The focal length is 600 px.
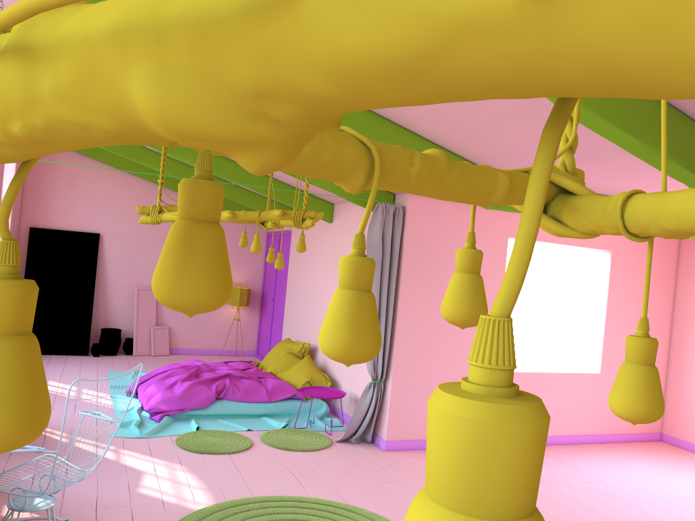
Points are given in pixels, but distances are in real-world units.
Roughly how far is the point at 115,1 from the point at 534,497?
368 millimetres

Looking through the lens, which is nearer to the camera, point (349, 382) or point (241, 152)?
point (241, 152)

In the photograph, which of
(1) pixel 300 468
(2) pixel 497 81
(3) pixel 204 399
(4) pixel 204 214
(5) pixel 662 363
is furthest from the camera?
(5) pixel 662 363

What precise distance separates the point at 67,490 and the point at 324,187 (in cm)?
385

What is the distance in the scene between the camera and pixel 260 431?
709 centimetres

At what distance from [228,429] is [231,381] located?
893 millimetres

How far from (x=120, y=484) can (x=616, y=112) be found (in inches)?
186

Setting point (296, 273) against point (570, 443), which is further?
point (296, 273)

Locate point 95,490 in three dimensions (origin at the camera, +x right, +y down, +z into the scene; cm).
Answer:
(-208, 185, 498)

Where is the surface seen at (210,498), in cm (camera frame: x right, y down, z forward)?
(-114, 193, 502)

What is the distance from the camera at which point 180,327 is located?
38.6 ft

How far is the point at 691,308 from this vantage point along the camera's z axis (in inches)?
322

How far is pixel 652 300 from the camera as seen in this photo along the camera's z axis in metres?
8.28

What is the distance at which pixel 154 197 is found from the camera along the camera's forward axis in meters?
11.5

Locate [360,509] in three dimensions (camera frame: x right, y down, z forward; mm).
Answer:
(110, 2011, 5005)

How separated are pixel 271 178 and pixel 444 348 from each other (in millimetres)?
2791

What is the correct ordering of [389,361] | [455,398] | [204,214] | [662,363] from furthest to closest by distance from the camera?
1. [662,363]
2. [389,361]
3. [204,214]
4. [455,398]

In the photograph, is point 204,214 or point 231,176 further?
point 231,176

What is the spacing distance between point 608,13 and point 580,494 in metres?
6.59

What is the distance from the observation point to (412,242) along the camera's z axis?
6.82 metres

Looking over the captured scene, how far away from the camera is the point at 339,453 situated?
6.54 meters

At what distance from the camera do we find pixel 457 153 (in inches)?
197

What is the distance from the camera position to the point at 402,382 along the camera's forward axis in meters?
6.84
